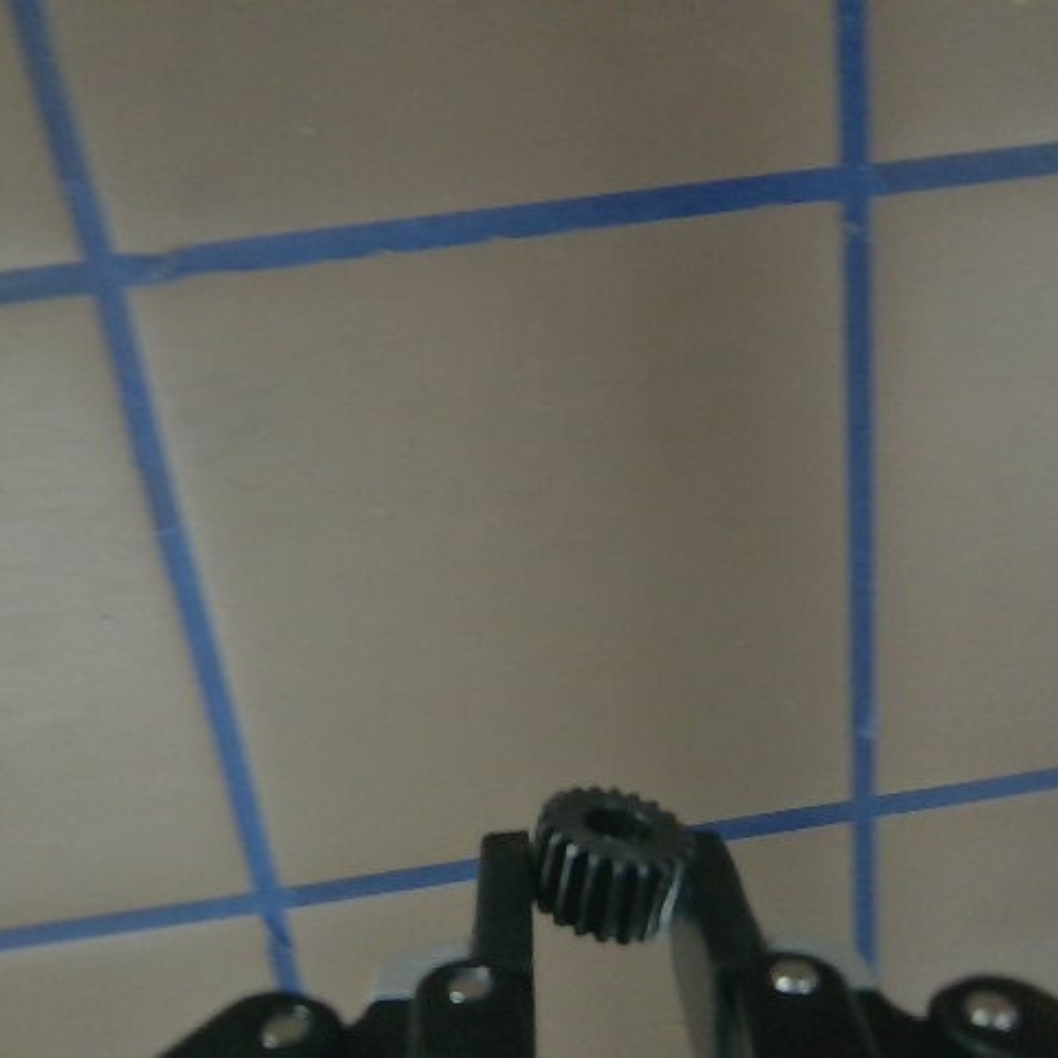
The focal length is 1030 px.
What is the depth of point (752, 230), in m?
0.329
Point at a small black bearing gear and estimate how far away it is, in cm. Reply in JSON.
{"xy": [611, 849], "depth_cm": 13.9}
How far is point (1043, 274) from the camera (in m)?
0.343
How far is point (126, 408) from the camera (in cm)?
33.2
